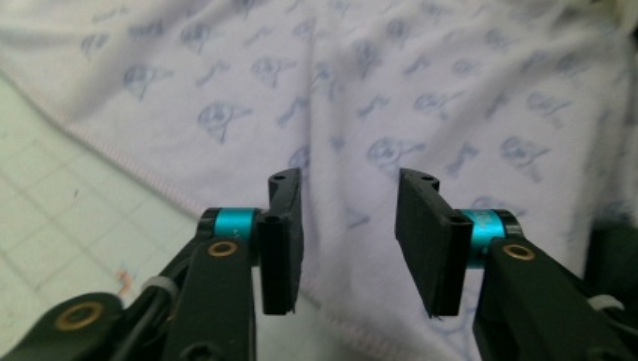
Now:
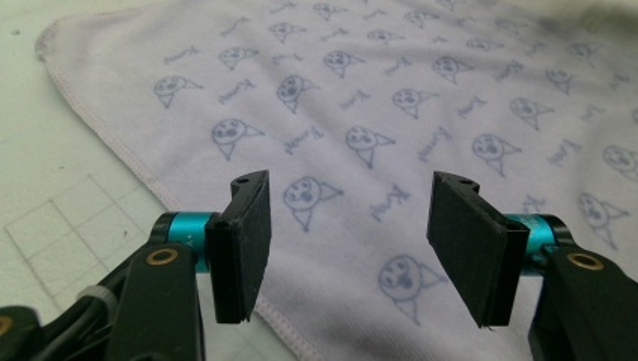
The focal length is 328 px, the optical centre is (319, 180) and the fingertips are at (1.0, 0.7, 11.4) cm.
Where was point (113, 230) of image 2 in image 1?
[63, 191]
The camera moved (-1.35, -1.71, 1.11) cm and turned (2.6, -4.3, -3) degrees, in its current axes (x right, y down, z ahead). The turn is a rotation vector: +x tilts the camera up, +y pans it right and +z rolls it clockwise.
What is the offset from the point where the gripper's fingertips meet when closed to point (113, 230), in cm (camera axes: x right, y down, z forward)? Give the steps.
In image 1: (63, 191)
Lens distortion: small
Corrected for the turn = (63, 191) rotated by (-2.6, 4.3, 3) degrees = (100, 193)
Shift in y = 193 - 230 = -37 px
Pixels from centre = 193 - 180 = 13 px
Depth = (focal length × move down - pixels from centre × move ahead) / shift = (328 × (-1.71) - 13 × 1.11) / (-37) = (-560.88 - 14.43) / (-37) = -575.31 / (-37) = 15.5 cm
Right of the camera = (x - centre x) × depth / focal length = (113 - 319) × 15.5 / 328 = -9.7 cm
Down from the camera = (y - centre y) × depth / focal length = (230 - 180) × 15.5 / 328 = 2.4 cm
From the fingertips = (right, down, depth) - fingertips = (-9.7, 2.4, 15.5) - (1.0, 0.7, 11.4) = (-10.7, 1.7, 4.1) cm
Would closing now pinch that exact spot? no
